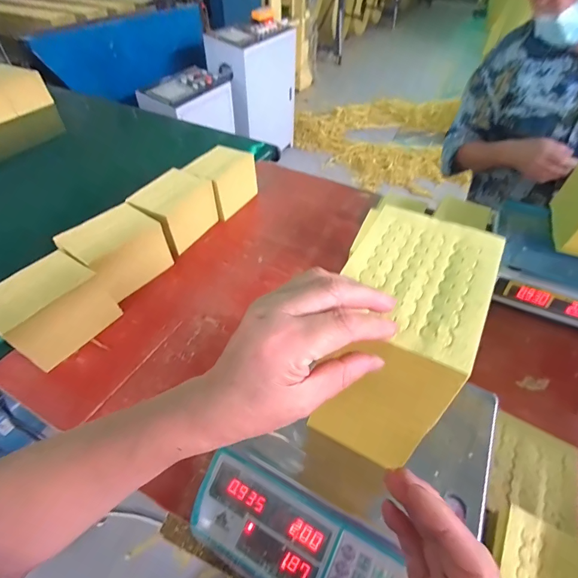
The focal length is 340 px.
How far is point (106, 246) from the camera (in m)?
0.650
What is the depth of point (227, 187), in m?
0.853
